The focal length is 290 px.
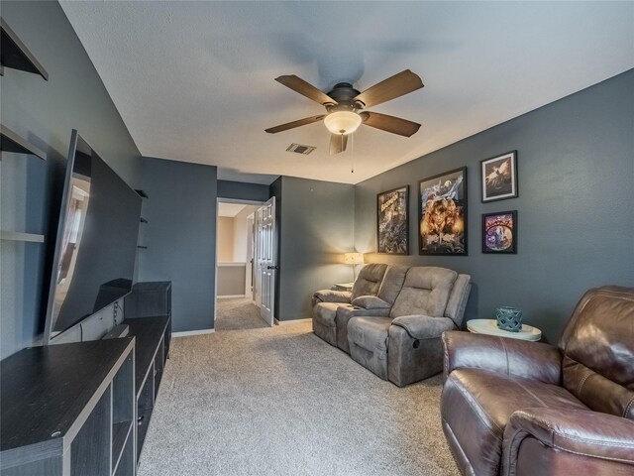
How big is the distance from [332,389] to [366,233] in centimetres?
290

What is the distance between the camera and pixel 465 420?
141 centimetres

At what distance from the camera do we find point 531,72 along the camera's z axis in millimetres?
1997

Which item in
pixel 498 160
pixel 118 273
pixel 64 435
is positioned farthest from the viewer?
pixel 498 160

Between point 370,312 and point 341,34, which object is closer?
point 341,34

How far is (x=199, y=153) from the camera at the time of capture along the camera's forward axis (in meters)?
3.68

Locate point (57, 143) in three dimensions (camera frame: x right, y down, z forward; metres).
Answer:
(-1.25, -0.46, 1.39)

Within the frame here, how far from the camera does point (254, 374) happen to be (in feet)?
9.19

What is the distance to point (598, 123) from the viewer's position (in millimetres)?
2127

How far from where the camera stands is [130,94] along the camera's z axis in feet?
7.47

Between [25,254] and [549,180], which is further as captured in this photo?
[549,180]

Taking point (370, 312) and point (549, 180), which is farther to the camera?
point (370, 312)

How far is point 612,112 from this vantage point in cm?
205

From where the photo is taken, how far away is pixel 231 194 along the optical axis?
16.8 ft

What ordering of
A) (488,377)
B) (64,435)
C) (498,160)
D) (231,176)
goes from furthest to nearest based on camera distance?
(231,176), (498,160), (488,377), (64,435)

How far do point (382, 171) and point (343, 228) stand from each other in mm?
1261

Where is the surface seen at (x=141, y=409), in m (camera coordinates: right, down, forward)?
(-1.15, 1.12, 1.90)

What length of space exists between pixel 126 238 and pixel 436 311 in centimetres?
280

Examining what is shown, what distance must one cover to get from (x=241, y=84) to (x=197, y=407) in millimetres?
2453

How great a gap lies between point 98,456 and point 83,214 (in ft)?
3.28

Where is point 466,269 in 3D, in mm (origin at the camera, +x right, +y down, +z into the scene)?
(1618, 339, 3133)

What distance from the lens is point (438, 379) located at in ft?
8.98

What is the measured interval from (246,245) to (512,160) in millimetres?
6612
